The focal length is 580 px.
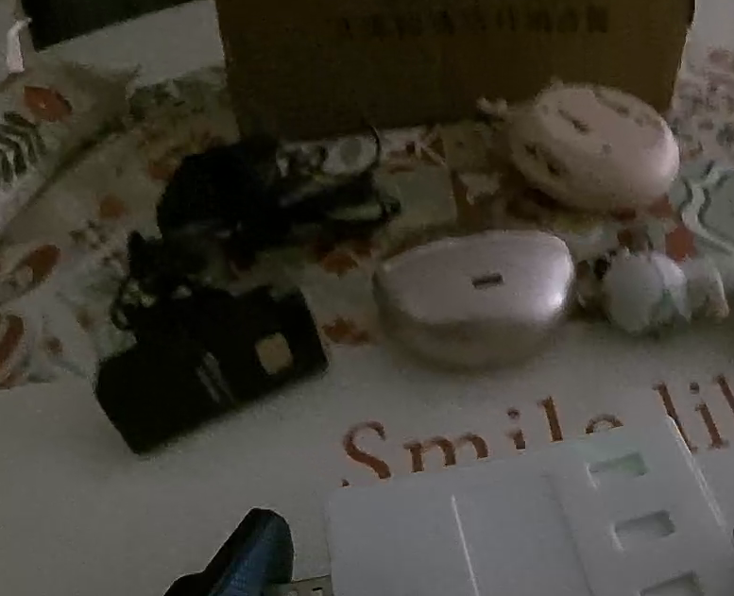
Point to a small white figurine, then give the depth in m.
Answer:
[651, 293], 0.156 m

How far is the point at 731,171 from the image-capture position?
236 mm

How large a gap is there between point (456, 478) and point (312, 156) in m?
0.205

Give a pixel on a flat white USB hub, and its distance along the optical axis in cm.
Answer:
(537, 586), 8.7 cm

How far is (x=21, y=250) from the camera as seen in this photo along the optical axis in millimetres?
272

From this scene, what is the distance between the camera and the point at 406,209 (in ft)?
0.779

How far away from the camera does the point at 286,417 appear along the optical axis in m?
0.171

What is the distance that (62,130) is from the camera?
0.312 meters

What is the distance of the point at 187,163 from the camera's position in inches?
9.48

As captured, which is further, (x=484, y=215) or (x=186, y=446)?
(x=484, y=215)

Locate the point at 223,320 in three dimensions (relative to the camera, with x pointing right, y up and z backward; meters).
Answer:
(-0.041, -0.006, -0.164)

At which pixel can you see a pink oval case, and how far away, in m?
(471, 302), 0.158 m

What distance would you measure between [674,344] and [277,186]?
0.507ft

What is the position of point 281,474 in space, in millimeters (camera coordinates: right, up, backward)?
(-25, -48, -157)

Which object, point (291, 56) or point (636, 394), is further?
point (291, 56)

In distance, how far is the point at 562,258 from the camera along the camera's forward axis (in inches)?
6.63

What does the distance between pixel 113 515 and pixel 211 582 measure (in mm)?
85

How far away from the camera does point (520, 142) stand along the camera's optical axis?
0.217m

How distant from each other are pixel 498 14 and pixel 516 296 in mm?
154

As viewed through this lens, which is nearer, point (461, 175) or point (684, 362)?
point (684, 362)
